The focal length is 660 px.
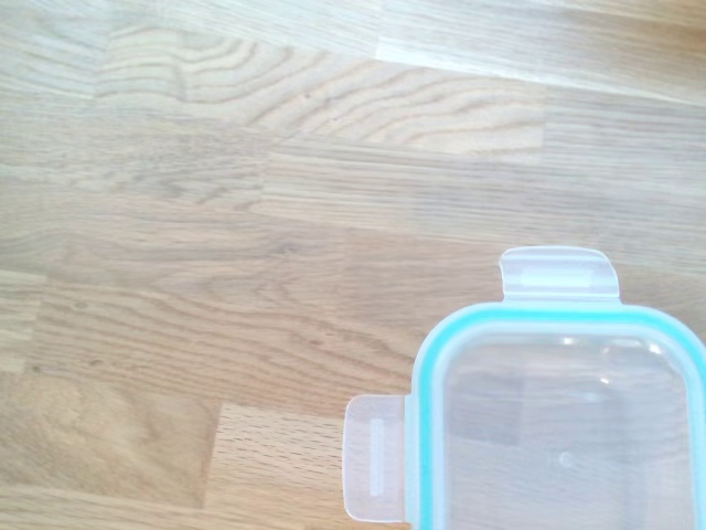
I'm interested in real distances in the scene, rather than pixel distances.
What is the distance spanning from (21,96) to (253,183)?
5.41 inches

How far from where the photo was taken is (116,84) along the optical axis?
37.1cm

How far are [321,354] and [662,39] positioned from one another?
0.889ft

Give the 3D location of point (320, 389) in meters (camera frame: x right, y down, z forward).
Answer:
(-0.021, 0.061, 0.336)

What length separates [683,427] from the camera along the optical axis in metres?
0.339

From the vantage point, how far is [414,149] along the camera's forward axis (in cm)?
36.9

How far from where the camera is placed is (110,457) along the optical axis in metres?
0.325

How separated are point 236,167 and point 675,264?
0.799 ft

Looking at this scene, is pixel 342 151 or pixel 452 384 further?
pixel 342 151

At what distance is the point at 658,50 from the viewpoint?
1.277 feet

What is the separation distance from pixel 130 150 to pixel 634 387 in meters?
0.295

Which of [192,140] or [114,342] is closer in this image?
[114,342]

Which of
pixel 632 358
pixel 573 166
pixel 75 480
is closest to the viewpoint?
pixel 75 480

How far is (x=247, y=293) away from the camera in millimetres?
346

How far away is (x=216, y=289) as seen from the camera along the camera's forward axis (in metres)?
0.346

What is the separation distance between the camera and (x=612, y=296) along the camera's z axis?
0.958 ft

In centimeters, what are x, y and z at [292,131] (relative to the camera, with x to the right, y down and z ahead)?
(-3.9, -7.7, 36.9)

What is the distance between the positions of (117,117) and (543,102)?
238mm

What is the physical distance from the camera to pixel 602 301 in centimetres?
29.1

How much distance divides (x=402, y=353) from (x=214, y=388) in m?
0.097

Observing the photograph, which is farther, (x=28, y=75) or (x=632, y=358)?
(x=28, y=75)

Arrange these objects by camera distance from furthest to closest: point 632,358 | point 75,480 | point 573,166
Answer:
point 573,166 → point 632,358 → point 75,480

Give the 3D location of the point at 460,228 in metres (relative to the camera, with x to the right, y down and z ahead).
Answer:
(0.054, -0.023, 0.359)
